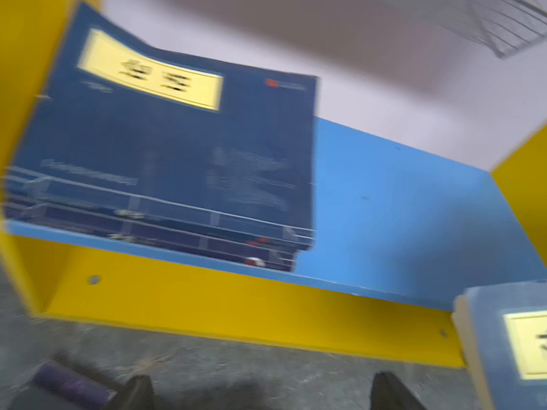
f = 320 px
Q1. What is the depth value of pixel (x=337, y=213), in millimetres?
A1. It's 292 millimetres away.

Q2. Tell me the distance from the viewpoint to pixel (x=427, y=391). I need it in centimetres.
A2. 38.1 centimetres.

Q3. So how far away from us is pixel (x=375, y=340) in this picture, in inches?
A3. That's 15.1 inches.

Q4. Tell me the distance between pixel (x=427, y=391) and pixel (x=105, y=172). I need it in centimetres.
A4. Roughly 41.0 centimetres.

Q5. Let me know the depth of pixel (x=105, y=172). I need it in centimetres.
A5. 18.8 centimetres, roughly.

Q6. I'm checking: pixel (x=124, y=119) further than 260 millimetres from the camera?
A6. No

